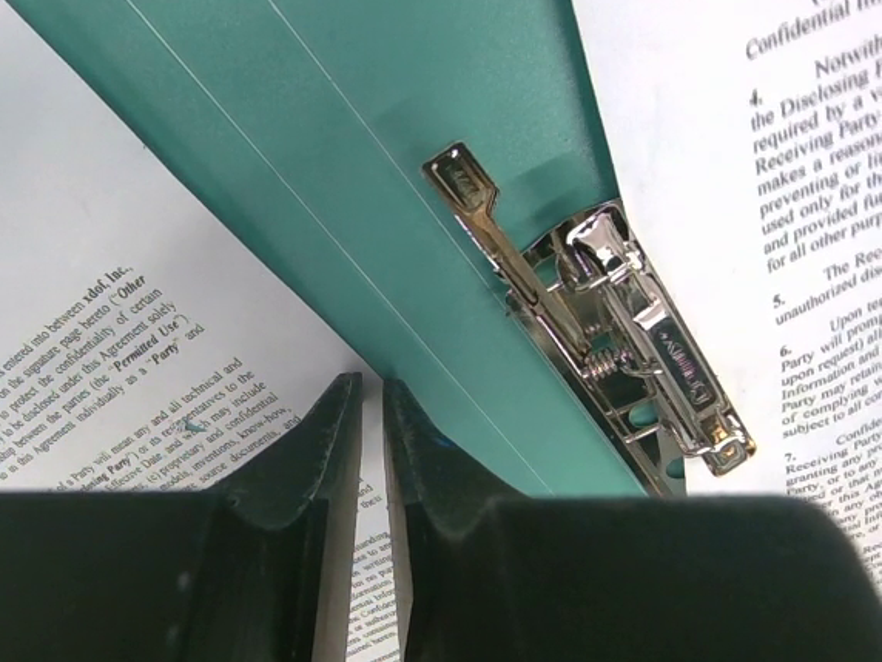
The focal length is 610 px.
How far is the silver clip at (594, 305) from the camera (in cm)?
13.0
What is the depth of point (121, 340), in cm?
14.6
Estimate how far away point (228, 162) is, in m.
0.124
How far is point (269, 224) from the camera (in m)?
0.131
